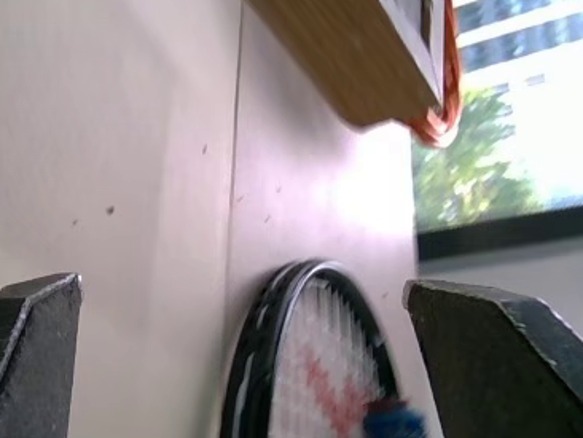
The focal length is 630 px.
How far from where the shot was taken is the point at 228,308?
27.8 centimetres

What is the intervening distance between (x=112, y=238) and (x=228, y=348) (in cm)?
8.3

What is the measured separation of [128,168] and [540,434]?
191 mm

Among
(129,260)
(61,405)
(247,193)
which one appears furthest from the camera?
(247,193)

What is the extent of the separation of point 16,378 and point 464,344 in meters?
0.06

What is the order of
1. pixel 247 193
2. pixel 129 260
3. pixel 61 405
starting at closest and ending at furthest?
pixel 61 405 < pixel 129 260 < pixel 247 193

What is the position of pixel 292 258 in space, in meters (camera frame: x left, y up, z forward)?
(0.000, -0.023, 0.353)

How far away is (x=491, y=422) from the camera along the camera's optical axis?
0.08 meters

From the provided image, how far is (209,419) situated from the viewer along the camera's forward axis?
0.792 ft

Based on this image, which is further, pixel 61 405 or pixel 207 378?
pixel 207 378

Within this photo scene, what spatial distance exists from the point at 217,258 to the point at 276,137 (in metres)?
0.12

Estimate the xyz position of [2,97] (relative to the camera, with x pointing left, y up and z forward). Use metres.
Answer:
(0.088, 0.037, 0.185)

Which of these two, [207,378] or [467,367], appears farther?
[207,378]

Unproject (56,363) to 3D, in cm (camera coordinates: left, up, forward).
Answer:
(3.3, -2.1, 8.5)

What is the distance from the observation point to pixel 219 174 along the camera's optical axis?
301mm

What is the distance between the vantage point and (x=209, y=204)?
0.930 ft

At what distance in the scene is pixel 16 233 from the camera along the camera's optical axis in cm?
17.6

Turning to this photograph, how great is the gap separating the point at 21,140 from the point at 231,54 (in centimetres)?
18.1

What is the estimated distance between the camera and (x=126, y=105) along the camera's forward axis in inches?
9.57

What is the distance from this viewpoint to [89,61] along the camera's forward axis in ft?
0.75

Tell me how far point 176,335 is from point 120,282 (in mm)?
36

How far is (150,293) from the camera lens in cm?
22.7
